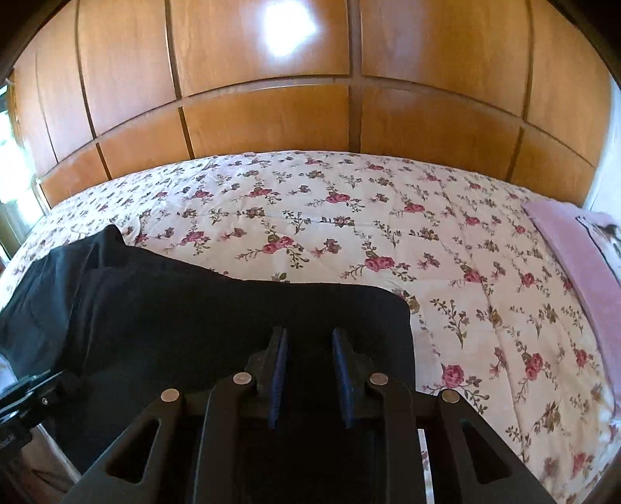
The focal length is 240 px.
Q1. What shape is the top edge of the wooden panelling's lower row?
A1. It looks like a curved arch, bowing upward in the middle.

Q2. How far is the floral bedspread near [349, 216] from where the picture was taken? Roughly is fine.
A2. 25 cm.

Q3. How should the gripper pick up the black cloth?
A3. Pinch a fold gently, then lift slowly.

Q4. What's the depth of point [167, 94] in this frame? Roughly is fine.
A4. 36 cm.

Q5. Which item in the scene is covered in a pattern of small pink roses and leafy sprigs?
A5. It is a pale fabric cover spread over the flat surface.

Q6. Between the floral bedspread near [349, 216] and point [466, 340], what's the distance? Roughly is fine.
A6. 17 cm.

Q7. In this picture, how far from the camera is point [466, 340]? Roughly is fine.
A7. 14 cm.

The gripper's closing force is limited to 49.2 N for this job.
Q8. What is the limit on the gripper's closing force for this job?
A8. The closing force is limited to 49.2 N.

